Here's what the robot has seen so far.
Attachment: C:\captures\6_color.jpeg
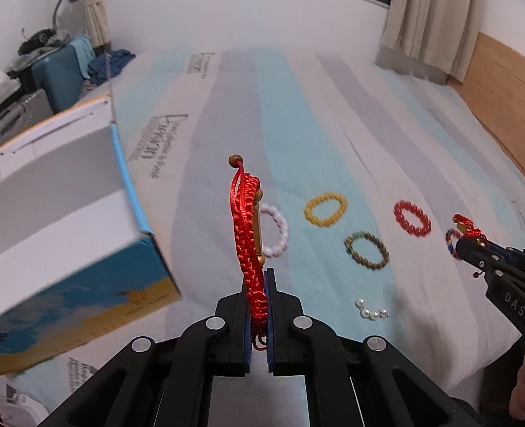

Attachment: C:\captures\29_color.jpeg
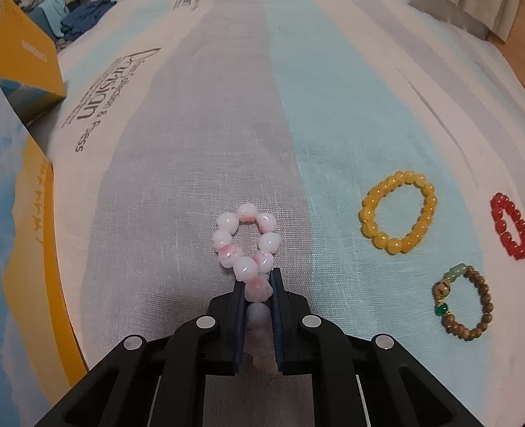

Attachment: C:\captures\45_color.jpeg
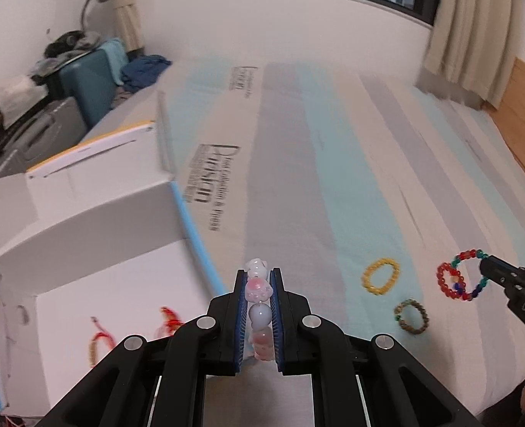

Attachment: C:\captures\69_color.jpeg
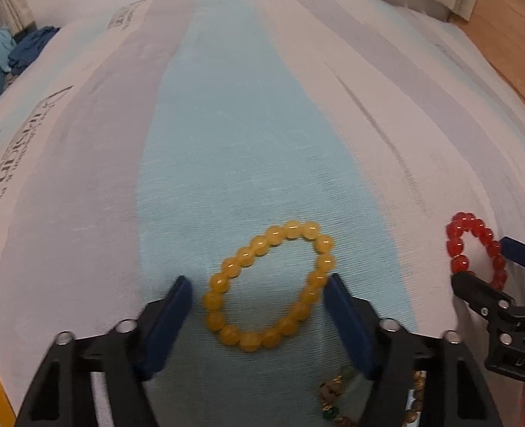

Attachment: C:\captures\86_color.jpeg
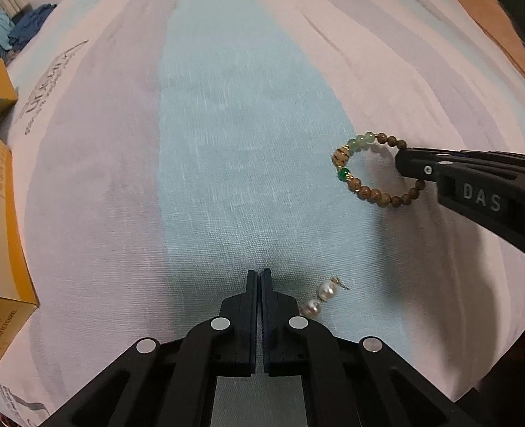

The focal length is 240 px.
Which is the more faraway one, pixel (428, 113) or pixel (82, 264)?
pixel (428, 113)

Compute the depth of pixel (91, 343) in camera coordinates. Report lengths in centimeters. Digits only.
11

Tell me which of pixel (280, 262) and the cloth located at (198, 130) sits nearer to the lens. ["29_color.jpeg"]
pixel (280, 262)

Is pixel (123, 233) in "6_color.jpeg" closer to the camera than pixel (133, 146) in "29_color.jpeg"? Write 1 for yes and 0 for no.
0

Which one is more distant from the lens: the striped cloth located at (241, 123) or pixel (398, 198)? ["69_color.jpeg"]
striped cloth located at (241, 123)

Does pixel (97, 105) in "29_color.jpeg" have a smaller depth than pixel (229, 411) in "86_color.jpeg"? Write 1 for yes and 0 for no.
0

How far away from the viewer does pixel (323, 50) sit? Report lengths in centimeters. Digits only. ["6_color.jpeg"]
98

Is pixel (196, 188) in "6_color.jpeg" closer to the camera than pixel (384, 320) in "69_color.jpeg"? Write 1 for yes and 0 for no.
0

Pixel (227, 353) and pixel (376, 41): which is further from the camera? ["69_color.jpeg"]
pixel (376, 41)

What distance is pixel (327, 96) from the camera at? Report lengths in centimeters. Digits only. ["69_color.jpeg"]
20

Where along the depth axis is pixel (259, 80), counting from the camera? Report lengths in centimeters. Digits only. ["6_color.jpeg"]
73

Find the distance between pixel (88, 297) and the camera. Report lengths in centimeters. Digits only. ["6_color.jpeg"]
14

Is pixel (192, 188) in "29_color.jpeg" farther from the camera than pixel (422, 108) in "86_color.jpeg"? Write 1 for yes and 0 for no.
0

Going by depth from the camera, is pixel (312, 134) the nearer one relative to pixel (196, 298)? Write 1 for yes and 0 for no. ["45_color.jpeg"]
0

